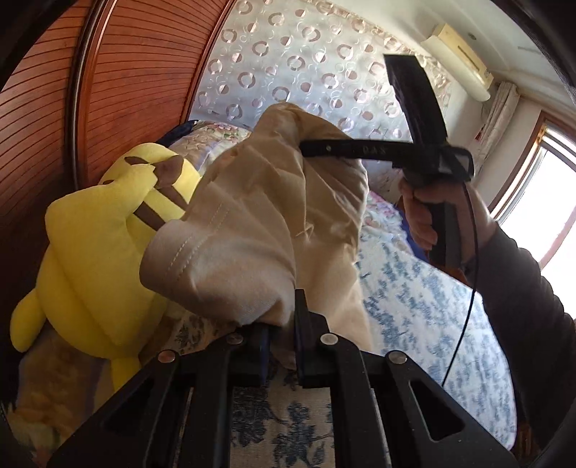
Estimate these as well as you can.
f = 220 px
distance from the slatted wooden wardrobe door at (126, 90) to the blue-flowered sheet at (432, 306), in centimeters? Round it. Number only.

82

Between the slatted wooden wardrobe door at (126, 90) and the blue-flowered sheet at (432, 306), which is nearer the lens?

blue-flowered sheet

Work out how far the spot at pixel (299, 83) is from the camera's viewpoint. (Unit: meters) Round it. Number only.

1.43

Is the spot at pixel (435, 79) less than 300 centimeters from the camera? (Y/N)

Y.

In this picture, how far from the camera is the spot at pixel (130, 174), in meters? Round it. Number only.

0.24

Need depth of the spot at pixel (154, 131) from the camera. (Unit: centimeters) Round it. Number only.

66

